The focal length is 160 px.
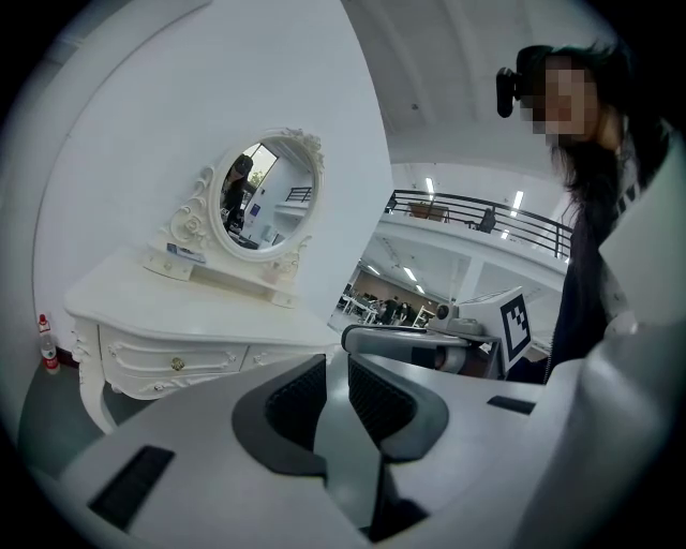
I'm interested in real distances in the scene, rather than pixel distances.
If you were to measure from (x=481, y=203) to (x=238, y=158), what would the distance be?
4.164 metres

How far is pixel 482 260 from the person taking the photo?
2.157 meters

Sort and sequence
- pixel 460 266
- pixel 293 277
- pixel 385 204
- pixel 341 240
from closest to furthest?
pixel 293 277
pixel 341 240
pixel 385 204
pixel 460 266

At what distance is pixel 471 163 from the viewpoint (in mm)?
3186

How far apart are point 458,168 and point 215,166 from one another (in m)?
5.638

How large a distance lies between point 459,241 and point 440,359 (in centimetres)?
317.9

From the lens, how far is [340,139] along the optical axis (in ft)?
2.595

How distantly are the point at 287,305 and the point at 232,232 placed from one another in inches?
17.60

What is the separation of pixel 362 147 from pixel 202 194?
3.292ft

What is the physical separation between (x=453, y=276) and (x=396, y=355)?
454.4 centimetres

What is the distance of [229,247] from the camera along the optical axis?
2.020ft

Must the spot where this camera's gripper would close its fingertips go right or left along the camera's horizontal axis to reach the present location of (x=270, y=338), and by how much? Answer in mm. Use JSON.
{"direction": "left", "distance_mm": 229}

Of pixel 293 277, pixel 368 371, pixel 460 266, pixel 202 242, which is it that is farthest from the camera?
pixel 460 266

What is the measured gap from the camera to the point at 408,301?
18.829 ft

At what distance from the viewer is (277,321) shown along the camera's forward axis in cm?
61.3

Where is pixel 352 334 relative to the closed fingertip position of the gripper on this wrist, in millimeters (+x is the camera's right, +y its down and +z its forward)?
(0, -7, 11)

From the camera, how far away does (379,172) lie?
1.185 meters

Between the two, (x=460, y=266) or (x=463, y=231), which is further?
(x=460, y=266)

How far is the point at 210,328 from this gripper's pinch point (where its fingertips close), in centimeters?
41.7

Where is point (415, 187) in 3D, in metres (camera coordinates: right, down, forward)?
(2.583, -3.026, 4.966)

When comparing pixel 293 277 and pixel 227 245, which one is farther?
pixel 293 277

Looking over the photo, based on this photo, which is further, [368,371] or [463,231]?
[463,231]

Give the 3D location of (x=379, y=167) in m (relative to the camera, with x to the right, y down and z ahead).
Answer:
(0.315, -0.862, 1.160)

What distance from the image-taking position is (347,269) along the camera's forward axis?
132.3 centimetres

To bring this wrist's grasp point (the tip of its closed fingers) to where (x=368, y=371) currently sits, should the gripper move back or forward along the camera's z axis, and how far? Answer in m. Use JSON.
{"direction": "back", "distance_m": 0.028}

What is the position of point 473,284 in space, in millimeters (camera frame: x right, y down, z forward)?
(2100, 176, 2157)

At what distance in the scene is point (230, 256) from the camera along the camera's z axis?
639 mm
